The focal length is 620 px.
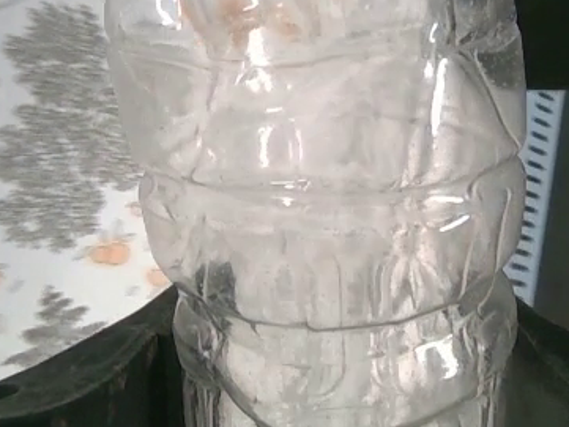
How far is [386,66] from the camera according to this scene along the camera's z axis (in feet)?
0.28

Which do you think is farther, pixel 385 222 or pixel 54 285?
pixel 54 285

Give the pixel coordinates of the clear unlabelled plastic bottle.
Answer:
(330, 169)

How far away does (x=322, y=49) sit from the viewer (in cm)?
8.4

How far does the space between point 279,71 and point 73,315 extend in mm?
258

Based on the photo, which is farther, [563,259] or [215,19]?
[563,259]

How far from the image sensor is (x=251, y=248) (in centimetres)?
8.9

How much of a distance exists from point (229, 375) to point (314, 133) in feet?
0.13

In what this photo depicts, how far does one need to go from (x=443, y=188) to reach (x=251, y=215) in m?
0.03

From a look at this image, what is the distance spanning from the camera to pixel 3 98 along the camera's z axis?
29.9 cm

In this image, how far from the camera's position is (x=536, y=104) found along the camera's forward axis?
44.4 centimetres

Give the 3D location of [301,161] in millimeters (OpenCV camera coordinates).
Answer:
(2, -7, 84)

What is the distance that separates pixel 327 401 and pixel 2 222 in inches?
9.88

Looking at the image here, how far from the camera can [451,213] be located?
8.7 cm

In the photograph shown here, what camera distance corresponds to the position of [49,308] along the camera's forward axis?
30.7 centimetres

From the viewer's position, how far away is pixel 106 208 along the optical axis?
12.53 inches

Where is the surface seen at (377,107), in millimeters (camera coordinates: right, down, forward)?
(13, -15, 84)

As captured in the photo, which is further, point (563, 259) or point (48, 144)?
point (563, 259)
